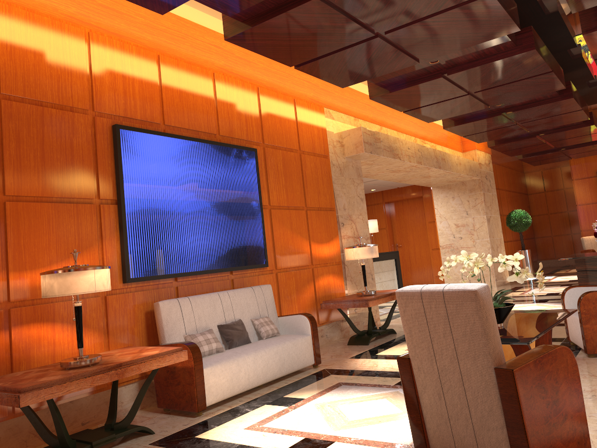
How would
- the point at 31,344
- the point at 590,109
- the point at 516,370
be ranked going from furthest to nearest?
the point at 590,109 > the point at 31,344 > the point at 516,370

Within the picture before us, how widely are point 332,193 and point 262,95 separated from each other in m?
1.90

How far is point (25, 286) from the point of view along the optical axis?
3921 millimetres

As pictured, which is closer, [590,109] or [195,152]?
[195,152]

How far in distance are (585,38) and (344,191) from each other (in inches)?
150

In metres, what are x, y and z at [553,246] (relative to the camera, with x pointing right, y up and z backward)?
(9.07, -1.53, -18.37)

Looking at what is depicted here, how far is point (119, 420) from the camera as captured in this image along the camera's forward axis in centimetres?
434

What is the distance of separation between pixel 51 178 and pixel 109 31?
5.34 feet

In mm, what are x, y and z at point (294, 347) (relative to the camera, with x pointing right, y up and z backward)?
(-44, -1468, -5247)

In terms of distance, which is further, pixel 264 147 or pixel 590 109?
pixel 590 109

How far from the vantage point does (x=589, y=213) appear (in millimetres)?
15821

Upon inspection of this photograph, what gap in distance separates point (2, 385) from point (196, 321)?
1895 millimetres

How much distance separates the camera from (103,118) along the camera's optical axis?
4707mm

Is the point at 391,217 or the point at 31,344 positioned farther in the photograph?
the point at 391,217

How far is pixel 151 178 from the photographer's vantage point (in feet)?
16.4

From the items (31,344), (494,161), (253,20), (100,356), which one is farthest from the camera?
(494,161)

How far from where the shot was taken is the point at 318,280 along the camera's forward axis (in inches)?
280

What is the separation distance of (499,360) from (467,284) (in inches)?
15.0

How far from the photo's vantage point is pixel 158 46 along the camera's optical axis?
17.8 ft

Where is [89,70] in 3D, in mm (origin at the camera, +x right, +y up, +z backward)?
(-1897, 1207, -4688)

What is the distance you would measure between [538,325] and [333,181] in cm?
442

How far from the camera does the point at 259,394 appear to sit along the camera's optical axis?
472 cm

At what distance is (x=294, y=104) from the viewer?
732 centimetres
